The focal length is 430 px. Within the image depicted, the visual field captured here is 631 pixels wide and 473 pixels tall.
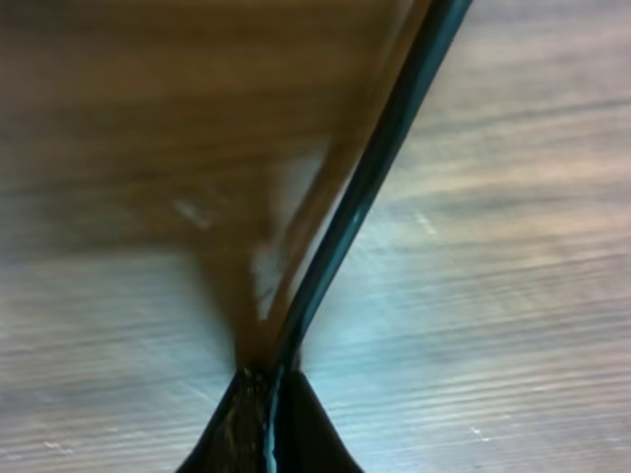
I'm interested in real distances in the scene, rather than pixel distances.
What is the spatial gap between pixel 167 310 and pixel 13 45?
0.164 feet

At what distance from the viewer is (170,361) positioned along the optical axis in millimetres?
89

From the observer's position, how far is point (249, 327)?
8.6 cm

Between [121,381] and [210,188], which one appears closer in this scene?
[210,188]

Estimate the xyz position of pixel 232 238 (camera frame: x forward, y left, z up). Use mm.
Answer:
(74, 15, 0)

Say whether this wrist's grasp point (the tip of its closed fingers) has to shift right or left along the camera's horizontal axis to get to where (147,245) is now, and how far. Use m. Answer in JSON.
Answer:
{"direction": "left", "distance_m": 0.021}

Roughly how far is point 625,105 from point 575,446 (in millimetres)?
106

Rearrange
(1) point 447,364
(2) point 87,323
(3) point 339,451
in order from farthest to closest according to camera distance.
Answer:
1. (1) point 447,364
2. (2) point 87,323
3. (3) point 339,451

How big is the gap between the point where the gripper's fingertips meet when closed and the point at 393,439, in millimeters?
42

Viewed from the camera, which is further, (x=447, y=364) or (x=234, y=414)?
(x=447, y=364)

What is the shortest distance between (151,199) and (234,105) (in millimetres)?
21

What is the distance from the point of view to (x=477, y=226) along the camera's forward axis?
7.9 centimetres

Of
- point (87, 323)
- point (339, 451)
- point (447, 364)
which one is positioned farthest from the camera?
point (447, 364)

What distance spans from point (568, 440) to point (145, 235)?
132 mm

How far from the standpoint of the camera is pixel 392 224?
76mm

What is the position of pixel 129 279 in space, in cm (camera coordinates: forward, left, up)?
(7.5, 3.4, -0.8)

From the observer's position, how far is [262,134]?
0.06 meters

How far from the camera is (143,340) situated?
3.33 inches

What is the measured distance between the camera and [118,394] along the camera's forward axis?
93 mm

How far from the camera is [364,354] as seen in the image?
0.10 meters

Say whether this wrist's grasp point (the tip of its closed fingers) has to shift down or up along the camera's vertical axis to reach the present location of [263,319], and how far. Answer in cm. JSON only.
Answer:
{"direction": "up", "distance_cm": 1.8}

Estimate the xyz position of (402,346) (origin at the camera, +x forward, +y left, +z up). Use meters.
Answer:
(0.096, -0.019, -0.024)

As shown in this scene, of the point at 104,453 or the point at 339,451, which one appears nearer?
the point at 339,451

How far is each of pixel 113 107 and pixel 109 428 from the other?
0.265ft

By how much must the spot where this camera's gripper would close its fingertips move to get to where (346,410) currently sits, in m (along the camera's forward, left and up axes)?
(0.012, -0.015, -0.009)

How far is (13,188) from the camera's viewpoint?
0.06 meters

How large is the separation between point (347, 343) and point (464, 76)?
0.187 ft
